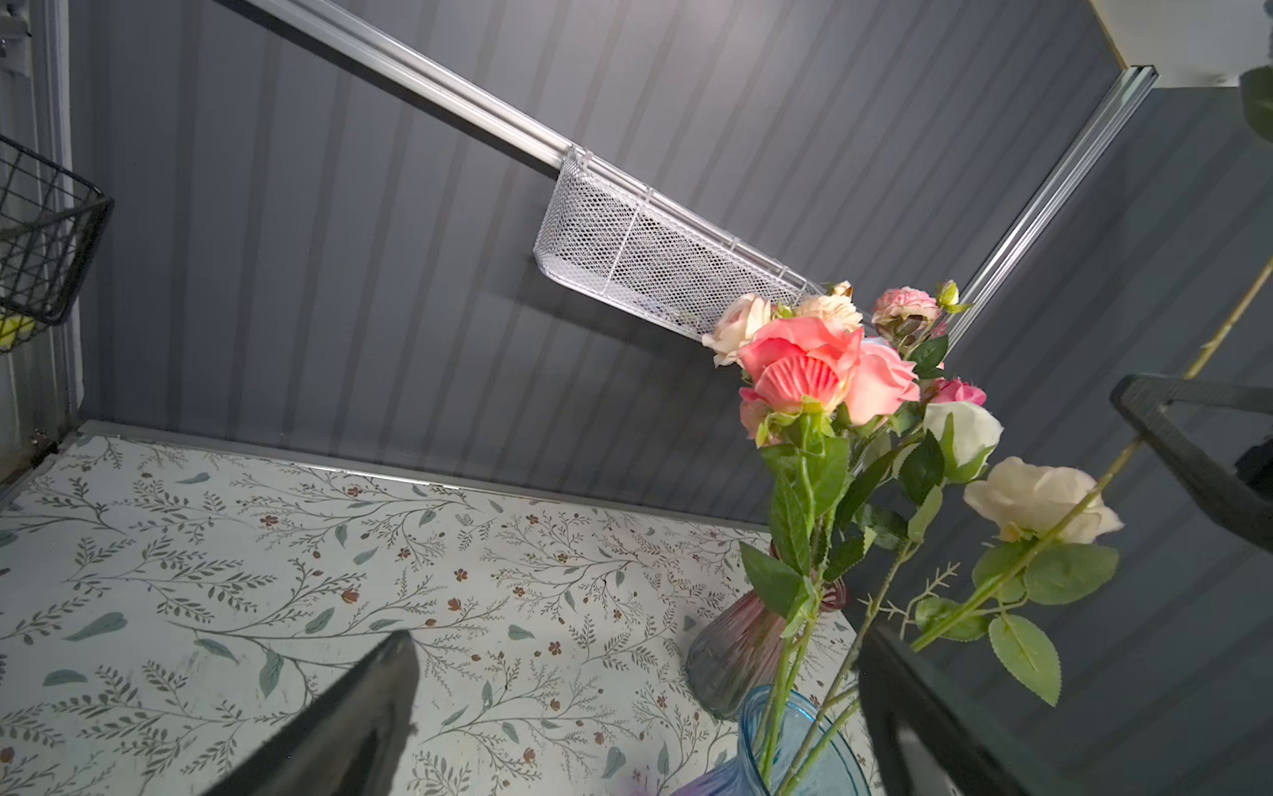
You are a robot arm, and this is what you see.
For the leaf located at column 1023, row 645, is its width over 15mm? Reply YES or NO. YES
